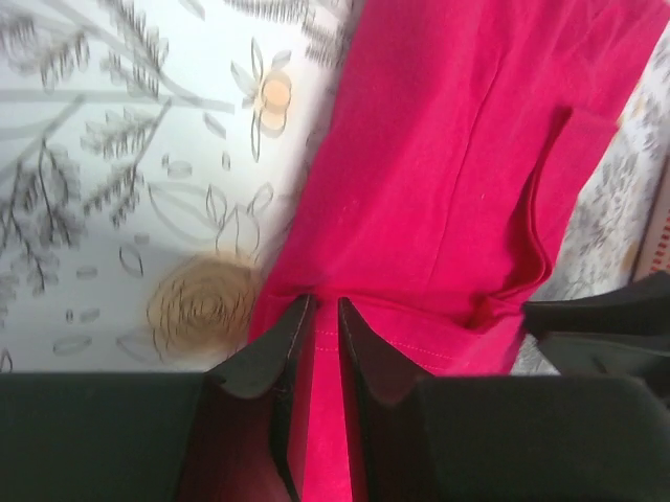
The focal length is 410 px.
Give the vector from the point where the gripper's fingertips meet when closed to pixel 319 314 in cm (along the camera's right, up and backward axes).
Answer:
(-0.1, -0.5, -0.8)

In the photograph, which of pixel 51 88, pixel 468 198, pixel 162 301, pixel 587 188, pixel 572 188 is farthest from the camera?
pixel 587 188

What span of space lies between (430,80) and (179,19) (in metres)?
0.081

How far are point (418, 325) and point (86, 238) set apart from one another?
14.4 cm

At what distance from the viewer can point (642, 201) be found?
412 mm

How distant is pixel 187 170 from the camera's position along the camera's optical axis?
11.5 centimetres

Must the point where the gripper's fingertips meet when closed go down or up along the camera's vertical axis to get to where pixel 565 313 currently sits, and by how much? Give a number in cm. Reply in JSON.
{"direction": "down", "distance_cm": 2.2}

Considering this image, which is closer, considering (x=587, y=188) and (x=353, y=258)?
(x=353, y=258)

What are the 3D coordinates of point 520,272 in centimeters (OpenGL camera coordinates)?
(11.3, -1.0, -23.8)

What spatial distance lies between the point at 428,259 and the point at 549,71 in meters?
0.111

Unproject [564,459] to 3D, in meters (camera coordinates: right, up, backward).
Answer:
(0.017, -0.015, -0.029)

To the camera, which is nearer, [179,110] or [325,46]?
[179,110]

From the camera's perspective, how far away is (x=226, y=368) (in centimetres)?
8.0

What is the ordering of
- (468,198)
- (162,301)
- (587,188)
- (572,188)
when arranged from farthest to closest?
1. (587,188)
2. (572,188)
3. (468,198)
4. (162,301)

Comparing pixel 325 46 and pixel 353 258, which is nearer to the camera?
pixel 325 46

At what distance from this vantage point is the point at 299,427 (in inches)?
4.14

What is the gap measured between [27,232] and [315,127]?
0.087 metres

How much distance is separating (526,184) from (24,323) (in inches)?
8.82

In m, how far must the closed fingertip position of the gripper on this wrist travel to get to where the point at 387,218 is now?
0.041

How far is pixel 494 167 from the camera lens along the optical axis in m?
0.198

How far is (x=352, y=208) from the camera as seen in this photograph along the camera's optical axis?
0.143 metres

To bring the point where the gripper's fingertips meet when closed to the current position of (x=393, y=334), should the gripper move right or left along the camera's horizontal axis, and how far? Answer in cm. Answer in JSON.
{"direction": "right", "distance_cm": 3.1}

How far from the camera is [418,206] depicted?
0.550 ft

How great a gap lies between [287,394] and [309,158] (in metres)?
0.087

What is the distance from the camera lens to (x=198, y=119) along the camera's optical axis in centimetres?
11.2

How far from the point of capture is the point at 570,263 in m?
0.338

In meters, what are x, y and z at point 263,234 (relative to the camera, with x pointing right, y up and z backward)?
(-0.021, 0.007, -0.138)
